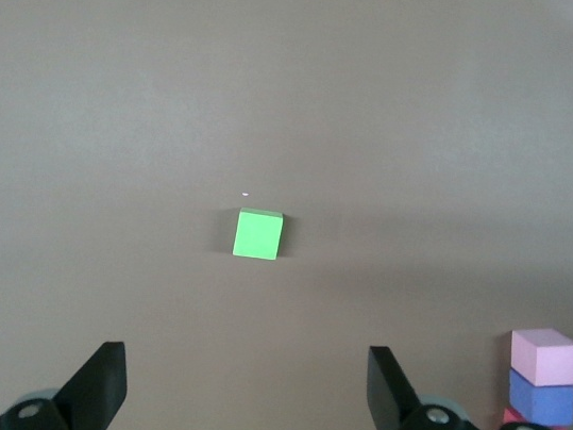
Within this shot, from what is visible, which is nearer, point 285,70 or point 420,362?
point 285,70

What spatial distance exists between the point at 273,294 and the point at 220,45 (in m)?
0.38

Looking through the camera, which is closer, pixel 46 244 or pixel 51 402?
pixel 51 402

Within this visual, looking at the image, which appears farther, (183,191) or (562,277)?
(562,277)

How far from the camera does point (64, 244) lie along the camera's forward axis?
0.61m

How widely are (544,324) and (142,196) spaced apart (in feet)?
2.14

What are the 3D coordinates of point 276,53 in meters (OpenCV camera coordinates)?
(-0.014, -0.233, 0.593)

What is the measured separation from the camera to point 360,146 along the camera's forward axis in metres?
0.61

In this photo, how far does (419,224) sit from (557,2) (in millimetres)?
376

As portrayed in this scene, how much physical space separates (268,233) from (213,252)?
0.359 ft

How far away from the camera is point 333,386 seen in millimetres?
653

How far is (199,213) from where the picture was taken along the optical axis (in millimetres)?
613

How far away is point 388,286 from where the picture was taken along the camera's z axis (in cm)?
63.9

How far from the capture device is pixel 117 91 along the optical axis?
588mm

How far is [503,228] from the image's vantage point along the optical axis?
0.64m

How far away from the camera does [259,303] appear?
0.63m

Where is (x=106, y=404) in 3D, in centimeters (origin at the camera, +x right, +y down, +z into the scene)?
(-5.9, 6.3, 13.4)

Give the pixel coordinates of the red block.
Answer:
(511, 416)
